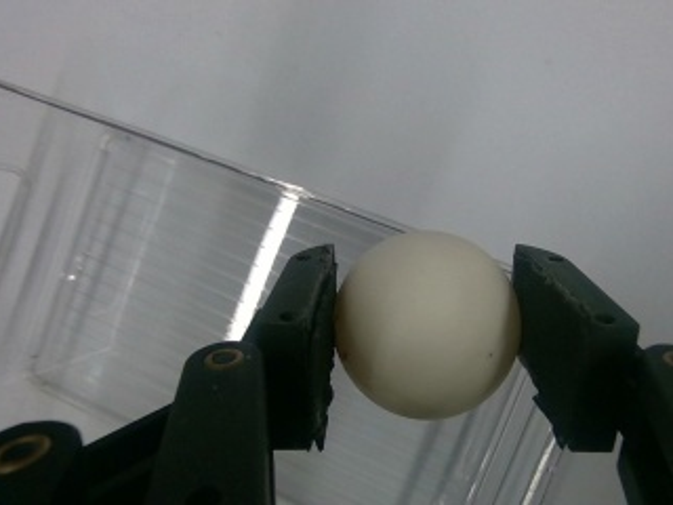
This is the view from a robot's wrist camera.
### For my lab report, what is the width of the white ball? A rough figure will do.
I'd say 34 mm.

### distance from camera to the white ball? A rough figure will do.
77 mm or so.

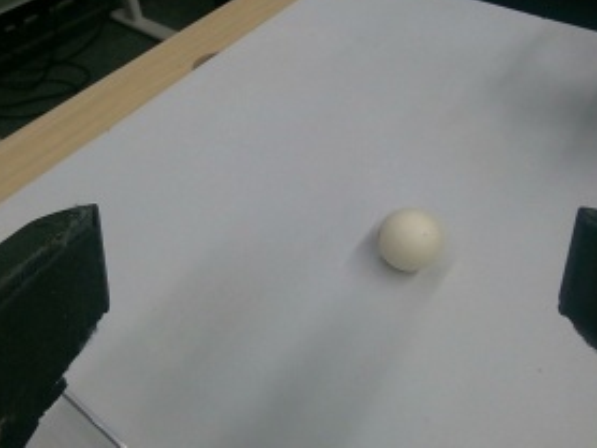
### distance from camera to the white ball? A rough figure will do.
287 mm or so.

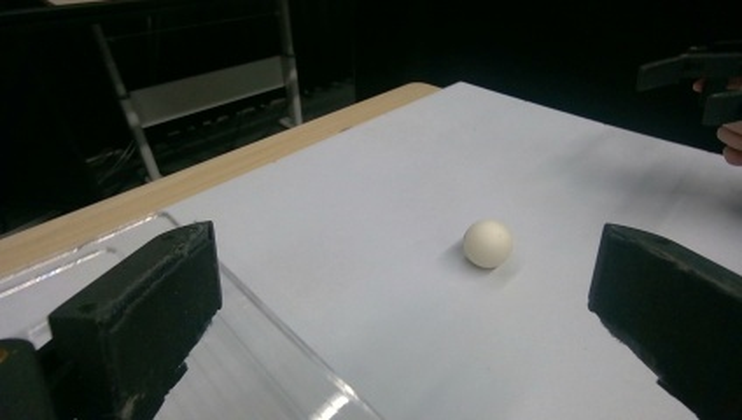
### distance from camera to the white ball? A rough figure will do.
308 mm or so.

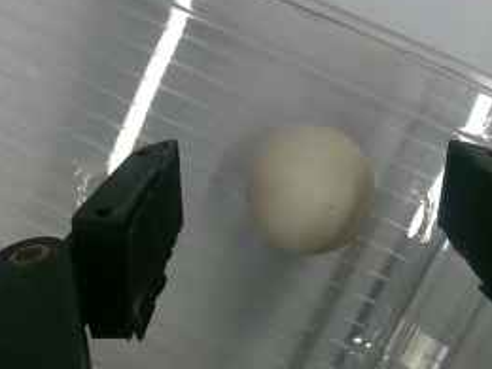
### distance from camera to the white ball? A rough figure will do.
143 mm or so.

